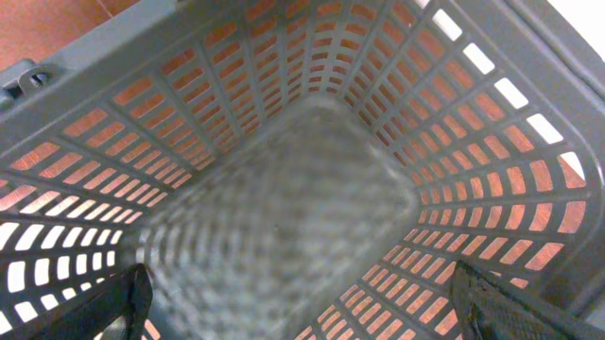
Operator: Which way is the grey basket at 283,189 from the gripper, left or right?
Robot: left
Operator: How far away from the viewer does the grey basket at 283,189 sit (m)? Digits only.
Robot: 0.410
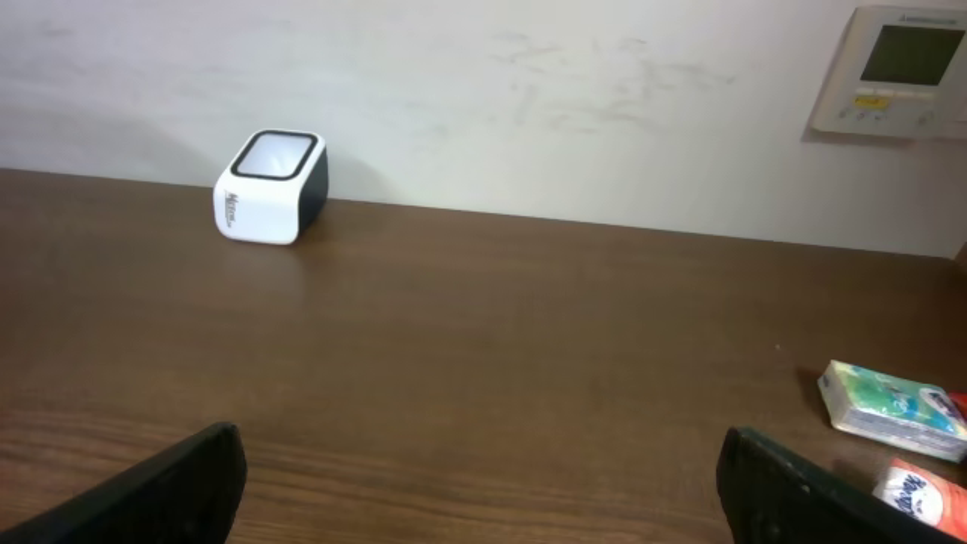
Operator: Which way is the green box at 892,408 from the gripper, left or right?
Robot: right
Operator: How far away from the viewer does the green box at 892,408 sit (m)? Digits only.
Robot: 0.323
